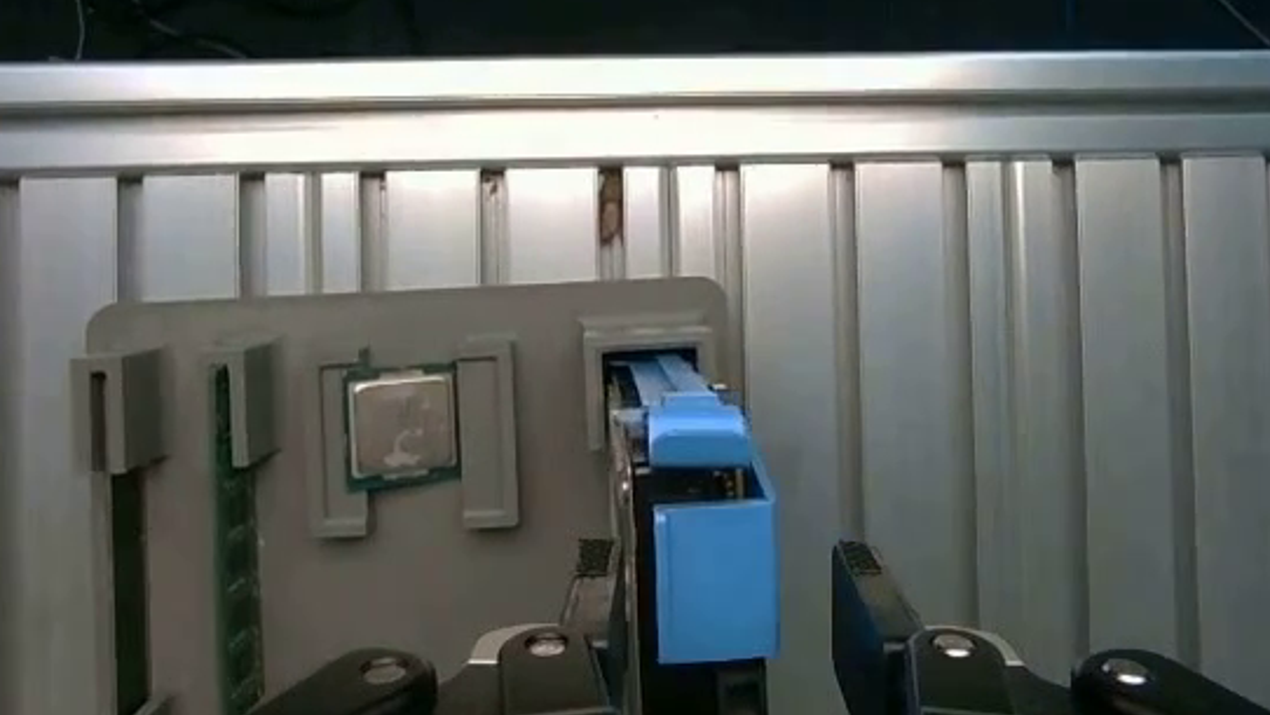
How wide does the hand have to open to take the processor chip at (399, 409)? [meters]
Something like 0.033 m.
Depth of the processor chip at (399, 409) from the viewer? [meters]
Roughly 0.292 m.
